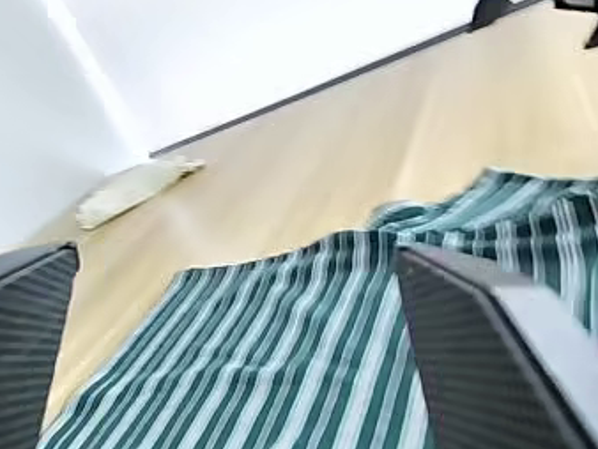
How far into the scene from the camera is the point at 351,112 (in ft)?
2.572

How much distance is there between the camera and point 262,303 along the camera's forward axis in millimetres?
409

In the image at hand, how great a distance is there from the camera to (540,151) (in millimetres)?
474

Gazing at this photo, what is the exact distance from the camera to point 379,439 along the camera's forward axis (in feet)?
0.880

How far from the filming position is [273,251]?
50.2cm

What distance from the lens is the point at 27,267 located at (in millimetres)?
77

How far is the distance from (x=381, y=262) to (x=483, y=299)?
32.0 centimetres

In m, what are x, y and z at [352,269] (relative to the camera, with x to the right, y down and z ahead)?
(0.038, 0.032, 0.400)

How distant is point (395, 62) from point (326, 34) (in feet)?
0.485

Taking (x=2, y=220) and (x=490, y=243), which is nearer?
(x=490, y=243)

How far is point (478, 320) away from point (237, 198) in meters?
0.607

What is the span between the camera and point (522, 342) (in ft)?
0.218

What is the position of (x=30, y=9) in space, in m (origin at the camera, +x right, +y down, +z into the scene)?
(-0.495, -0.399, 0.915)

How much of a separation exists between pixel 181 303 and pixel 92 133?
66.9 centimetres

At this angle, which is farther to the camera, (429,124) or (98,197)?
(98,197)

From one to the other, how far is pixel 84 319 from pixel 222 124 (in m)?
0.635

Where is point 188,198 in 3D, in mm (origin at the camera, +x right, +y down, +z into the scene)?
(-159, -37, 753)

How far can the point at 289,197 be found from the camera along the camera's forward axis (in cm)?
60.6

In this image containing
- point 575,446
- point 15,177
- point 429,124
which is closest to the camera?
point 575,446

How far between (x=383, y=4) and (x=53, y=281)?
0.947m

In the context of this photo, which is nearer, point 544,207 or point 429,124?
point 544,207

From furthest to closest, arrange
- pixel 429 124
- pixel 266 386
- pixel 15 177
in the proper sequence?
pixel 15 177 > pixel 429 124 > pixel 266 386

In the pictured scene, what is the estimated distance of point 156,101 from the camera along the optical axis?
3.557ft
